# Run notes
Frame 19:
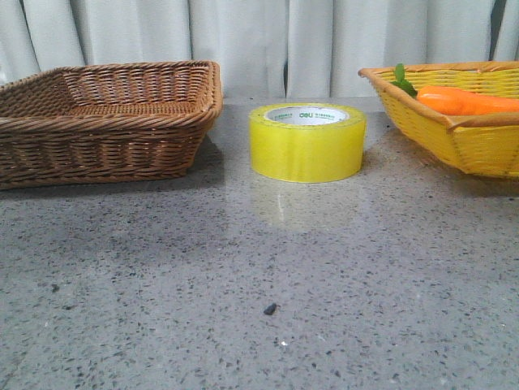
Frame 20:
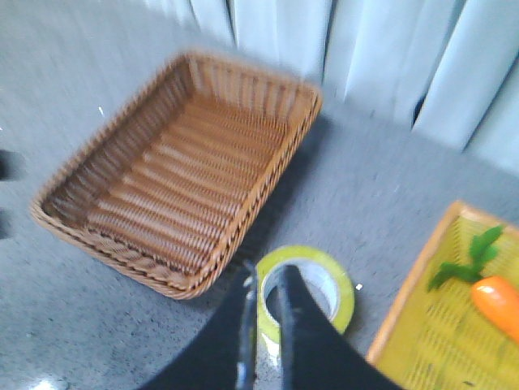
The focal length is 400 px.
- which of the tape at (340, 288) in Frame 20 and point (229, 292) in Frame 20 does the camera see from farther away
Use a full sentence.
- Measured from the camera, the farther of the tape at (340, 288) in Frame 20 and point (229, 292) in Frame 20 is the tape at (340, 288) in Frame 20.
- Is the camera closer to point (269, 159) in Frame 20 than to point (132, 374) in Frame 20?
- no
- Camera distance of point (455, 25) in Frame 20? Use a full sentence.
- From the lens, point (455, 25) in Frame 20 is about 45.2 centimetres away.
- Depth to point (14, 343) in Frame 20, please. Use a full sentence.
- The distance from the camera to point (14, 343) in Frame 20 is 42.7 centimetres.
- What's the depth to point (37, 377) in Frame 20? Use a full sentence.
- The camera sees point (37, 377) in Frame 20 at a depth of 40.7 centimetres.
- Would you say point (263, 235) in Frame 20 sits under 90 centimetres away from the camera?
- yes
